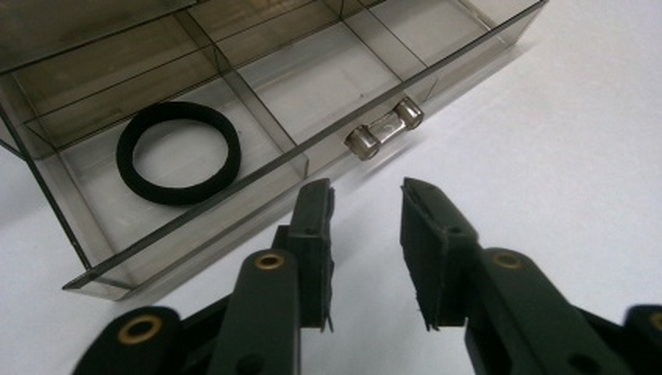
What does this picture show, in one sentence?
It shows an open pair of dark gripper jaws in front of a see-through compartment box that holds a black ring.
Between the spot at (166,238) and the spot at (33,289), what's the distance, in inches?
2.3
Not the pixel distance, the real one: how far is the spot at (256,49) from the point located at (383,127), in inches?
2.9
So how far away from us is the point located at (383,127) in this picture, in inches?
5.4
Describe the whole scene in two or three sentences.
A translucent smoky plastic box with divided compartments sits on a plain white surface, and a black ring lies in one of its compartments. A small shiny metal piece is at the front edge of the box. The two dark jaws of a gripper reach in from the bottom of the view, held apart with nothing between them.
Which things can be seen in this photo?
A clear compartment box, a black ring, a small shiny metal piece, a white surface and two dark gripper jaws.
